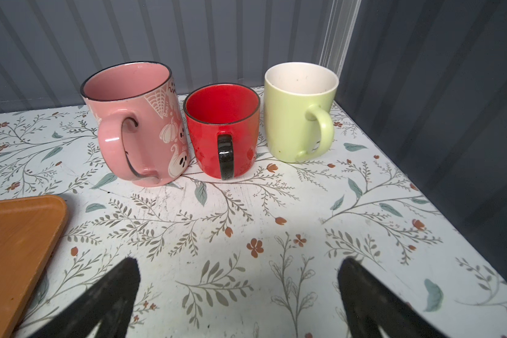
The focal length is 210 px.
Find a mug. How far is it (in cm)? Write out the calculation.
Pixel: (157, 137)
Edges: (98, 134), (180, 115)
Apparent size = sqrt((180 - 98)**2 + (134 - 115)**2) = 84 px
Actual size ~ 8.4 cm
Distance = focal length * actual size / apparent size = 210 * 8.4 / 84 = 21.0 cm
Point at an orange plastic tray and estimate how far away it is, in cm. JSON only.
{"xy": [9, 233], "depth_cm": 21.6}
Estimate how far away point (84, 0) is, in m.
0.342
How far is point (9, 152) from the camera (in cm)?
31.3
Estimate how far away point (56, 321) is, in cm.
6.0
